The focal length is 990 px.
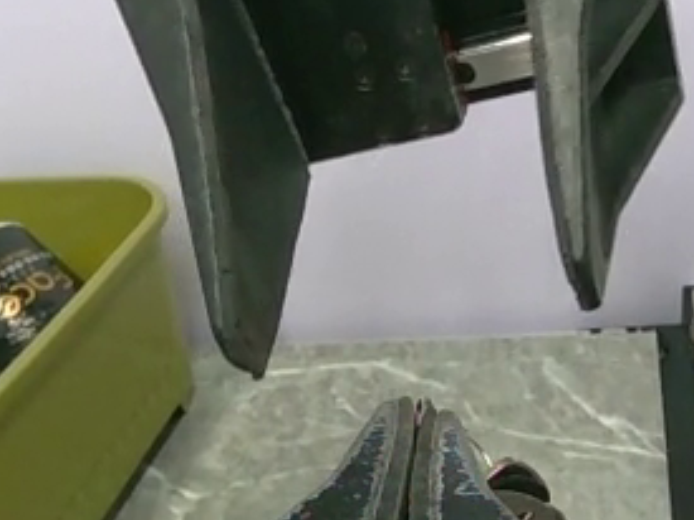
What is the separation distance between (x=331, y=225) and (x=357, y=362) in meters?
0.116

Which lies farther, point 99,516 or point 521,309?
point 521,309

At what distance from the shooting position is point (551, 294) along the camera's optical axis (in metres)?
0.817

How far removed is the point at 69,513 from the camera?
2.006 ft

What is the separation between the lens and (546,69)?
160 millimetres

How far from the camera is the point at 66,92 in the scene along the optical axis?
813 mm

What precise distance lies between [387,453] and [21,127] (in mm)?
774

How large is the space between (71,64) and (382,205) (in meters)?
0.263

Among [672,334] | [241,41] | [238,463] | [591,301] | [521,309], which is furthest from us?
[521,309]

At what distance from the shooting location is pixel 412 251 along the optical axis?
2.693 feet

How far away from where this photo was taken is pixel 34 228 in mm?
794

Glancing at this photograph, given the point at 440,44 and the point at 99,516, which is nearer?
the point at 440,44

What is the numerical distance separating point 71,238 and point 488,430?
1.153 feet

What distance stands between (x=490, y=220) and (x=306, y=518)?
70.7 cm

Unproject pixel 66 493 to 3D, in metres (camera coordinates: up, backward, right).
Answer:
(-0.140, -0.606, -0.166)

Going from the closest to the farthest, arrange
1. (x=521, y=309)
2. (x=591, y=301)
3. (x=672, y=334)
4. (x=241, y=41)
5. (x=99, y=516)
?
(x=591, y=301), (x=241, y=41), (x=99, y=516), (x=672, y=334), (x=521, y=309)

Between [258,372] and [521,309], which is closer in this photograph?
[258,372]

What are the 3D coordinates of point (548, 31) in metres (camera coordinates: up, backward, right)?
(0.037, -0.161, 0.033)

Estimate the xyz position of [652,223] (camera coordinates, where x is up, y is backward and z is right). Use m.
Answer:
(0.029, -0.767, 0.243)

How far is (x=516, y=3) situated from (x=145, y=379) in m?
0.528

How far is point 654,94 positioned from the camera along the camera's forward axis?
20.5 cm

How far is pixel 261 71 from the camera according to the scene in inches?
8.58

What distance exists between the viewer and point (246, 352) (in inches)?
7.05
